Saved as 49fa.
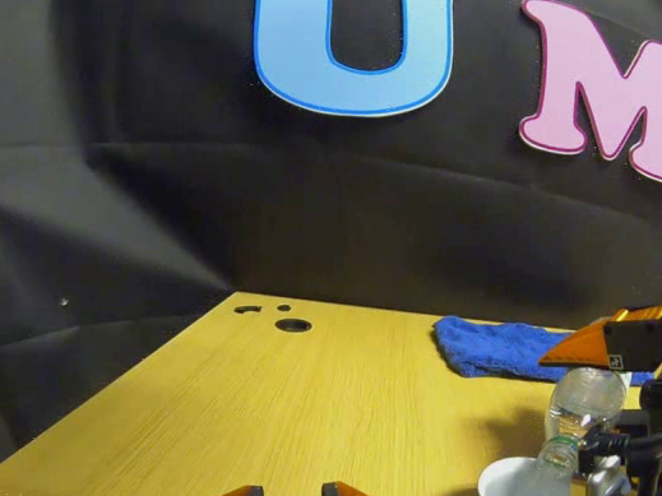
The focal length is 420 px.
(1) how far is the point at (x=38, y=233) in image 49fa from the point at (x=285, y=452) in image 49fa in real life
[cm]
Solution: 53.3
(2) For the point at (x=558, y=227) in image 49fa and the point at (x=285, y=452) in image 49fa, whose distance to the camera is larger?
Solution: point at (x=558, y=227) in image 49fa
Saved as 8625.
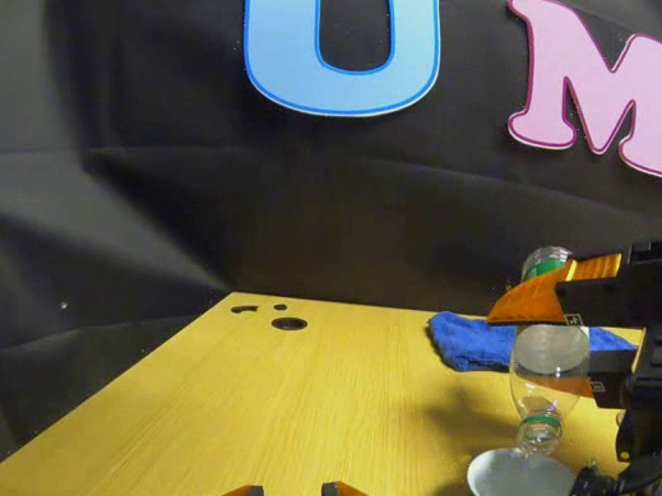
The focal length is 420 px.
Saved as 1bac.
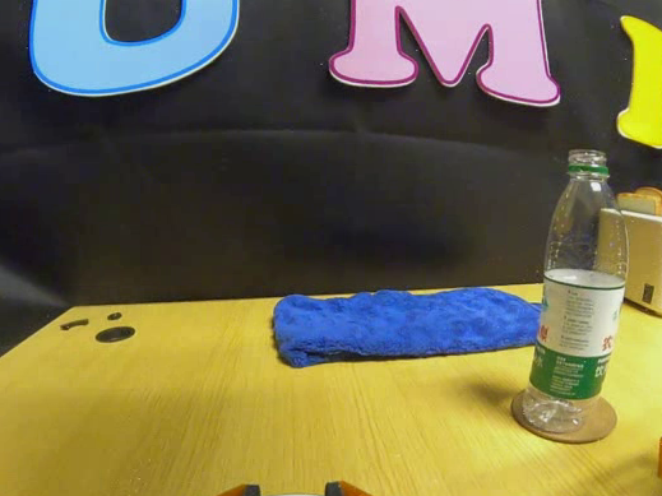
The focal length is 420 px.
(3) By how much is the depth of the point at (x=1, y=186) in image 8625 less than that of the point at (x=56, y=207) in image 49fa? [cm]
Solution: 7.9
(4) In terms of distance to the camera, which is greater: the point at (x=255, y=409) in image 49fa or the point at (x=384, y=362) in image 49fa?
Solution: point at (x=384, y=362) in image 49fa
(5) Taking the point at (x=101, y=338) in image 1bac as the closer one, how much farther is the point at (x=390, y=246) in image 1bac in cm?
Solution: 13.7
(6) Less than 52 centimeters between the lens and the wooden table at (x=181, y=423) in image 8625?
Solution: yes
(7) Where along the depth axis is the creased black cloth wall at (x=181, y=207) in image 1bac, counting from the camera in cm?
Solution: 52.2
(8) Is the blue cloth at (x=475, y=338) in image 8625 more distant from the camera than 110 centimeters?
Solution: no
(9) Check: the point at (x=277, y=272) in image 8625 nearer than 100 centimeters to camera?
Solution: yes
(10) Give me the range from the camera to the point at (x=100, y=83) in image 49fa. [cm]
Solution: 54.3
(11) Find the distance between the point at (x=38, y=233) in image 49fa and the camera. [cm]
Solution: 51.9
